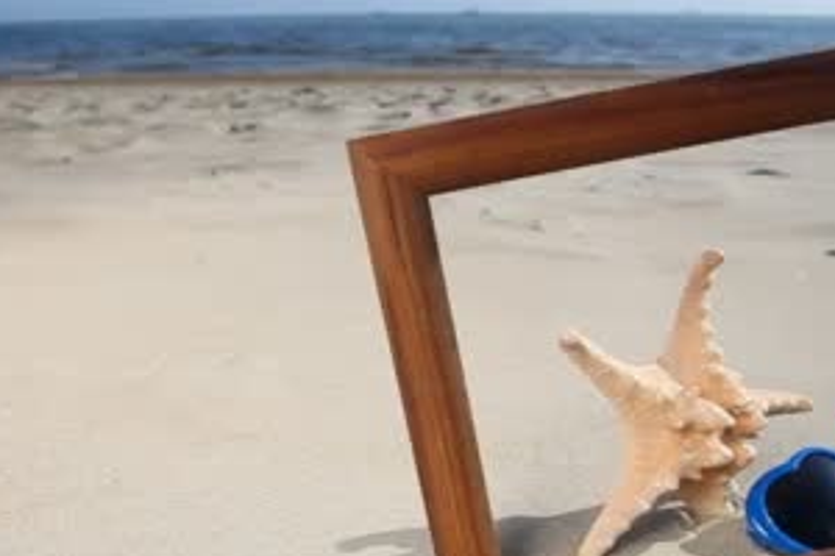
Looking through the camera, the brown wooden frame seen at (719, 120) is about 40.3 cm away.
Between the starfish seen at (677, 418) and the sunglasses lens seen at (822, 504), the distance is 8.1 cm.
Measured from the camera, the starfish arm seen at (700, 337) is 54.8 cm away.
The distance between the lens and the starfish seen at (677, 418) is 51.9 cm.
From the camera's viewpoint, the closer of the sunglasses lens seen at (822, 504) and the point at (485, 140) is the point at (485, 140).
